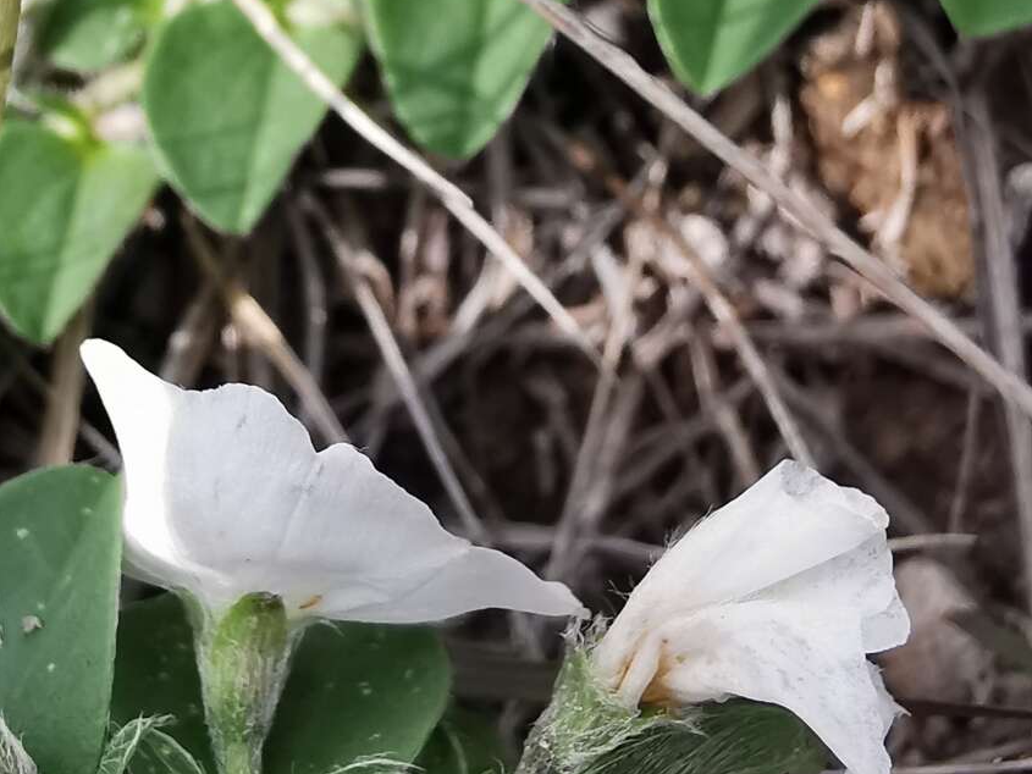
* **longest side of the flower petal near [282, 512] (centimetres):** 2.3
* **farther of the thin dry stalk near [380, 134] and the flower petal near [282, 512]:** thin dry stalk
